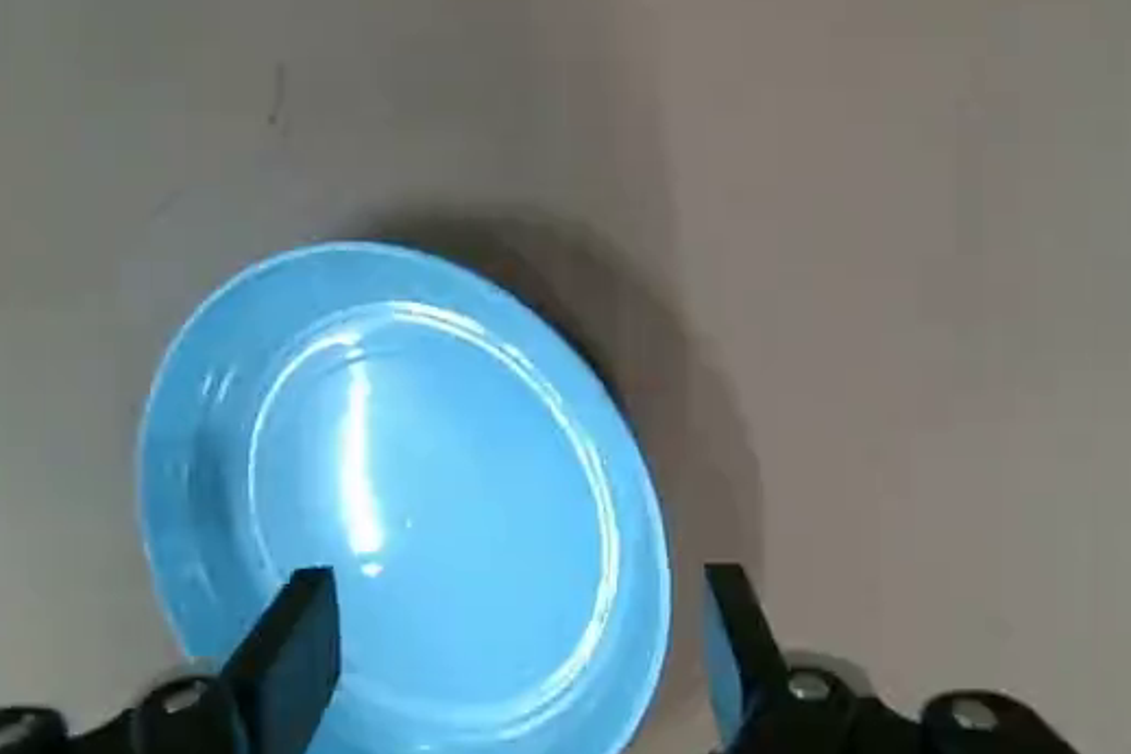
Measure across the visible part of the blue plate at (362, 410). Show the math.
True size ≈ 19.8 cm
Edges: (199, 311), (617, 752)
Apparent size = sqrt((617 - 199)^2 + (752 - 311)^2) = 608 px
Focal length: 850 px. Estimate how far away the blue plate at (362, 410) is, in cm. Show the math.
Depth = focal length * true size / apparent size = 850 * 19.8 / 608 = 27.7 cm
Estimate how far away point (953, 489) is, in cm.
23.1
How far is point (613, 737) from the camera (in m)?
0.259
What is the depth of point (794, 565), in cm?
25.0
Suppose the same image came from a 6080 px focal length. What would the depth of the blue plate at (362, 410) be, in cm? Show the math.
Depth = focal length * true size / apparent size = 6080 * 19.8 / 608 = 198.0 cm
